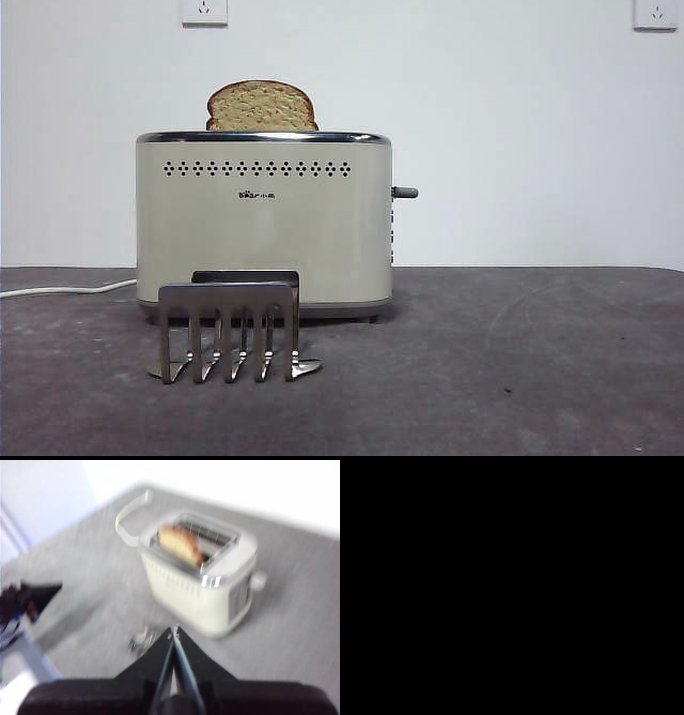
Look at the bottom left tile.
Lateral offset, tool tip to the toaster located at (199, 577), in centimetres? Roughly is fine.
right: 5 cm
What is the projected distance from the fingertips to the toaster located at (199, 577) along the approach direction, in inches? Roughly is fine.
about 12 in
